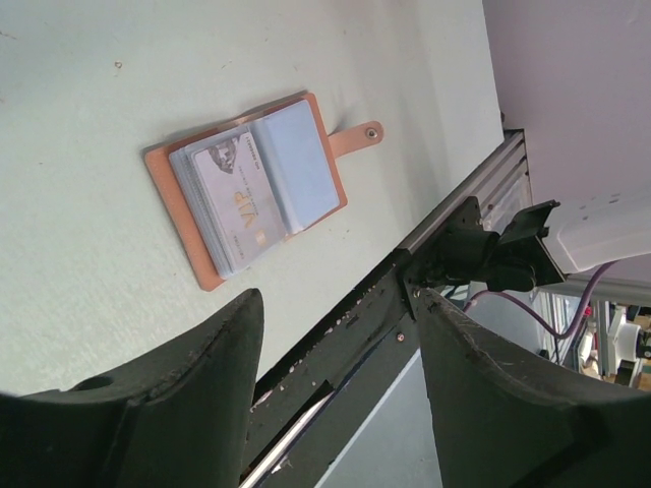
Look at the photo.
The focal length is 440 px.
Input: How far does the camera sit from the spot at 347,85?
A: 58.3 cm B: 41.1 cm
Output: B
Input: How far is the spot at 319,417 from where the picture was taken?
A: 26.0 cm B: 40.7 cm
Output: B
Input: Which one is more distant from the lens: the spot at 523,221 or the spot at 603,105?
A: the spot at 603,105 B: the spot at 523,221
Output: A
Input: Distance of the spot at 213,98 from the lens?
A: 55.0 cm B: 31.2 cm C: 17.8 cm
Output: B
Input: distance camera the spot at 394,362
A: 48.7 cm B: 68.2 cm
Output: A
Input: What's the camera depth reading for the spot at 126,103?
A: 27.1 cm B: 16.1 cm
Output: A
